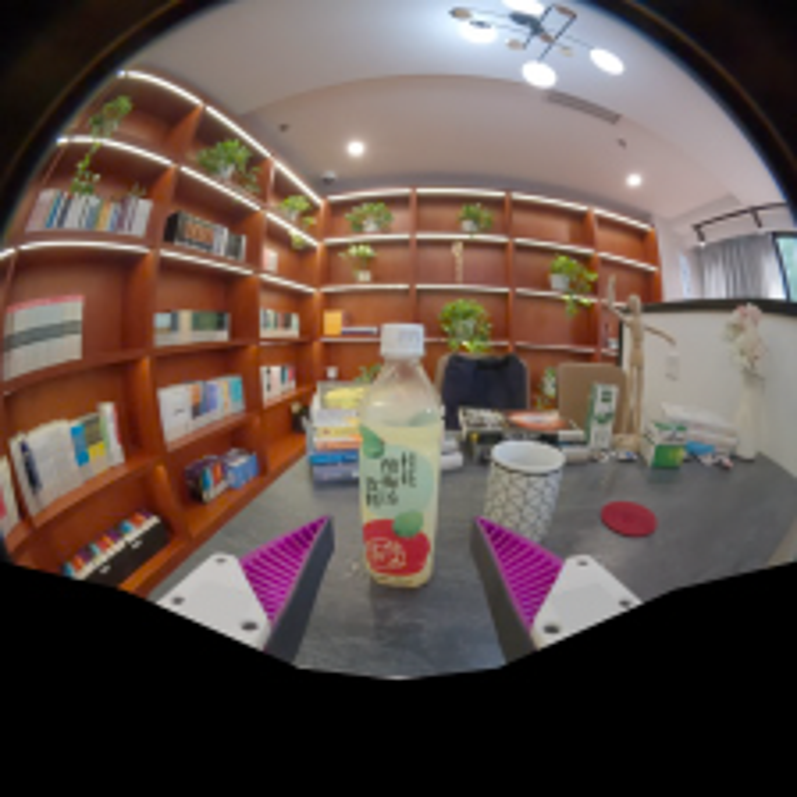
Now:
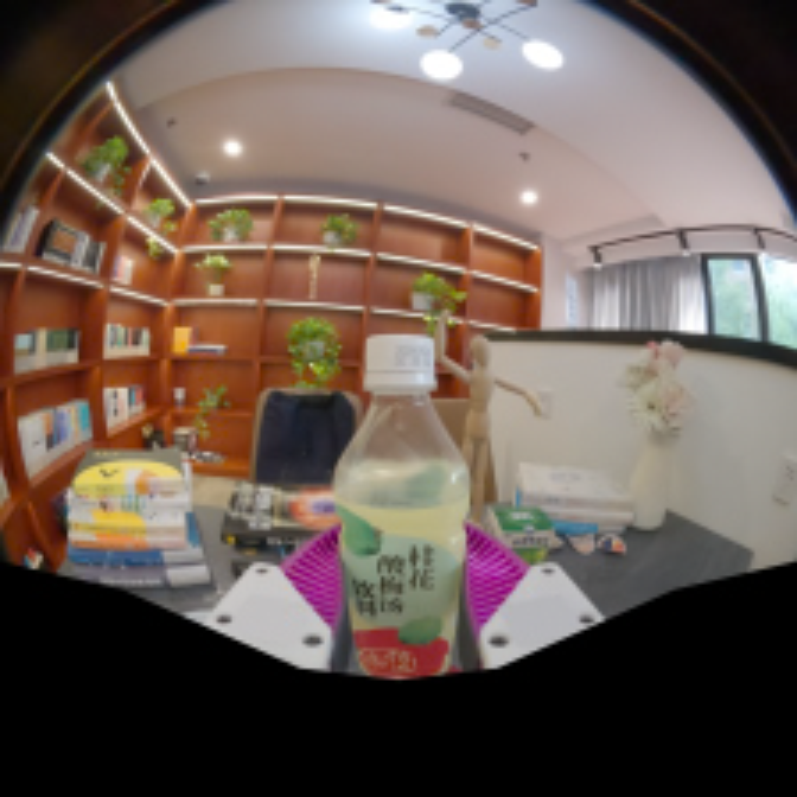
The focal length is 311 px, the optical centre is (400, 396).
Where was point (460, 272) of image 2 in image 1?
[589, 253]
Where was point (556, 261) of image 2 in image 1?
[669, 240]
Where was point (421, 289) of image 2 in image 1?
[557, 271]
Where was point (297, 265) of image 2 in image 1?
[440, 251]
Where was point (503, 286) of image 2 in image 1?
[627, 265]
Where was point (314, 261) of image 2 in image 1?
[457, 247]
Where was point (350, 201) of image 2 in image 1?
[479, 191]
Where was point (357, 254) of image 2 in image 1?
[496, 240]
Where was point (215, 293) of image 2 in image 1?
[364, 279]
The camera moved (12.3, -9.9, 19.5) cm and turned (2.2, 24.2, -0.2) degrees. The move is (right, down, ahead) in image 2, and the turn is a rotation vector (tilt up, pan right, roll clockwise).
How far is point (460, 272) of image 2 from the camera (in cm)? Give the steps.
In image 1: (589, 253)
Lens distortion: too large to triangulate
Estimated depth ≈ 242.6 cm
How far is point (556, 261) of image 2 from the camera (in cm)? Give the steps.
In image 1: (669, 240)
Lens distortion: too large to triangulate
Estimated depth ≈ 253.7 cm
